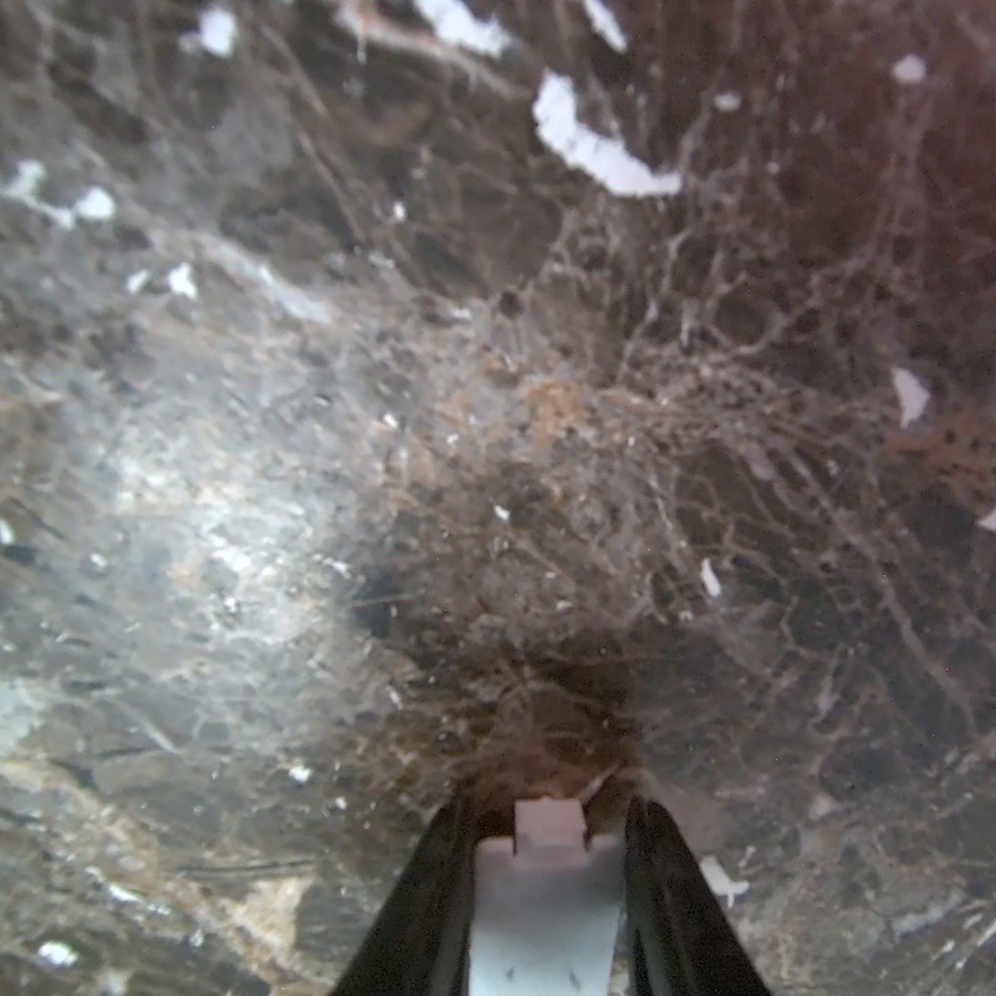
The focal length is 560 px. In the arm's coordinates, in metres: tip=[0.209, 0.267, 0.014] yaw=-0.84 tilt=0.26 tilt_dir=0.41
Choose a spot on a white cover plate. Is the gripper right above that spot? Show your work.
White cover plate: pixel (546, 915)
Spot straight below the gripper: (539, 835)
Gap right in the image ~ 0.001 m
Gap up in the image ~ -0.012 m
Image right, in the arm's axes = (cos(yaw), sin(yaw)) = (cos(-0.84), sin(-0.84)) = (0.667, -0.745)
Image up, in the arm's axes = (-sin(yaw), cos(yaw)) = (0.745, 0.667)
Move = gap right * image right + gap up * image up = 0.001 * (0.667, -0.745) + (-0.012) * (0.745, 0.667) = (-0.008, -0.009) m
Target = tip + move = (0.209, 0.267) + (-0.008, -0.009) = (0.201, 0.258) m
Length of the move = sqrt((-0.008)**2 + (-0.009)**2) = 0.012 m
Lined up (within 0.02 m)? 0.012 < 0.02, so yes
